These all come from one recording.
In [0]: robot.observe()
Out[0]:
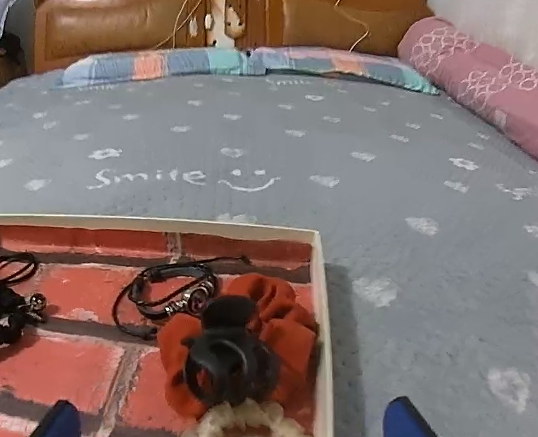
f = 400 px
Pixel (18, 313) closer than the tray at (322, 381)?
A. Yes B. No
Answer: B.
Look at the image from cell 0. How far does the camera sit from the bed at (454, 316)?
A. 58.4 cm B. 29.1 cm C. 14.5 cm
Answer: B.
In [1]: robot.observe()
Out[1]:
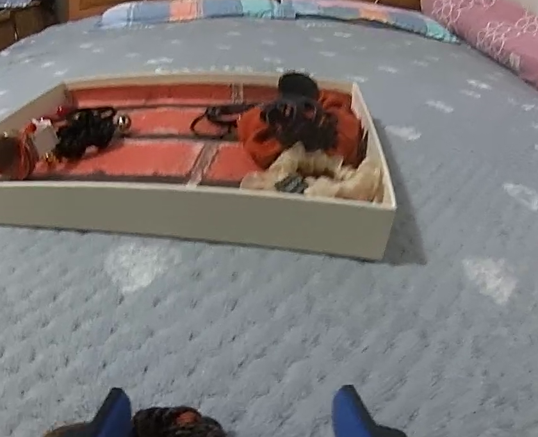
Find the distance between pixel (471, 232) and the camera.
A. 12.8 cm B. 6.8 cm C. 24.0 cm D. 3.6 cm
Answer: C.
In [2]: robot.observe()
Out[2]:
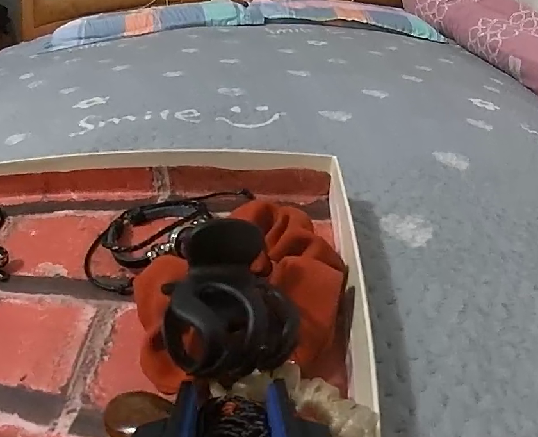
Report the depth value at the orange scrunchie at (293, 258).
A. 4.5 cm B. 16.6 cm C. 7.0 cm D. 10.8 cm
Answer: B.
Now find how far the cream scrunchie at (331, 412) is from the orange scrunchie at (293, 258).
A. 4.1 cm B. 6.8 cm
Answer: B.
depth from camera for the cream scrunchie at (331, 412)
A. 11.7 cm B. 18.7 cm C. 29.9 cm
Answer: A.
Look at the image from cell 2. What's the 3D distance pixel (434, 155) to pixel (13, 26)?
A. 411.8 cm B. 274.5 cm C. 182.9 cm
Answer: C.
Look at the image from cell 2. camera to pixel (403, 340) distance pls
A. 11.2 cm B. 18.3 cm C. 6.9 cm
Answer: B.
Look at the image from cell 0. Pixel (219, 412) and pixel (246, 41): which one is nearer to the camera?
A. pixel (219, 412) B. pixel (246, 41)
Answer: A.
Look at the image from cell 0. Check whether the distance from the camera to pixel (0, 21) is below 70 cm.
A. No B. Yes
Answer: A.
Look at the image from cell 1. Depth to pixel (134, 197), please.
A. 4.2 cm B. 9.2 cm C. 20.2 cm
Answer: C.
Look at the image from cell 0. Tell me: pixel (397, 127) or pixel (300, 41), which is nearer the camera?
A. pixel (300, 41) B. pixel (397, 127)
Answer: B.
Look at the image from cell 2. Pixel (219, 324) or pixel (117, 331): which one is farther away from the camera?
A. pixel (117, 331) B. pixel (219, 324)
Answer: A.
